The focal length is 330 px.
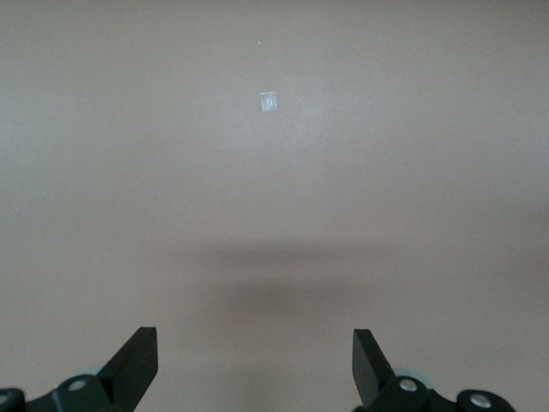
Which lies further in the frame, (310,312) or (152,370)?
(310,312)

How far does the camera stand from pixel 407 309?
0.57 m

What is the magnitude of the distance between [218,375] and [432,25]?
68.5cm

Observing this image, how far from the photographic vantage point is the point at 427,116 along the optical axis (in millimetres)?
527

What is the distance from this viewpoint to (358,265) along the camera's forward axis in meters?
0.56

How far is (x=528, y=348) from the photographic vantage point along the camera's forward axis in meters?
0.57

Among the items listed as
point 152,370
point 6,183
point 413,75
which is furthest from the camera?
point 6,183

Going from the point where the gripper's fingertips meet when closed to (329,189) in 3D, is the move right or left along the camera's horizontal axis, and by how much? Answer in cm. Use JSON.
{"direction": "right", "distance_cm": 9.7}

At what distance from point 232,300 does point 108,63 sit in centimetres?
44.4

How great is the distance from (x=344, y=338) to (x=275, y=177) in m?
0.30

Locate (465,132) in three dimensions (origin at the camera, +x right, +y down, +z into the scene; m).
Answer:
(0.301, -0.124, 0.529)

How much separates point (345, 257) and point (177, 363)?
0.36 m

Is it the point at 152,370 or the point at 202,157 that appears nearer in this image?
the point at 152,370

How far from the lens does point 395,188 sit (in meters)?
0.54

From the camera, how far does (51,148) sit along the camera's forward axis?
0.56m

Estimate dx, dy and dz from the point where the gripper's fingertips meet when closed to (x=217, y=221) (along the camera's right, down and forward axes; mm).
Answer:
(-90, -43, 397)

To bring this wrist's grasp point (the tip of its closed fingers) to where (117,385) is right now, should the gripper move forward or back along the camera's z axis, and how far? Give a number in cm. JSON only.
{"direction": "back", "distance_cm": 5.0}

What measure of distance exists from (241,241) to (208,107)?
0.23 meters

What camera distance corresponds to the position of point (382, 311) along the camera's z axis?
570 mm

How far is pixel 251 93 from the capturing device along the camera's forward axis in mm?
533

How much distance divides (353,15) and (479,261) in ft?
1.47

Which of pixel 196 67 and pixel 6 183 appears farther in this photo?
pixel 6 183

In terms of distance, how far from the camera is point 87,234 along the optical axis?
572 millimetres

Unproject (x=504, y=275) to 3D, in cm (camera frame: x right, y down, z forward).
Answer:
(38.3, 11.1, 55.5)

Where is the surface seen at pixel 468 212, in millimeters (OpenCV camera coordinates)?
(316, 4, 544)

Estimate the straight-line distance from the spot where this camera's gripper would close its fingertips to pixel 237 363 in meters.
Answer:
0.48

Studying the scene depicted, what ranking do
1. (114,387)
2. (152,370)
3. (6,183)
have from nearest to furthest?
(114,387) < (152,370) < (6,183)
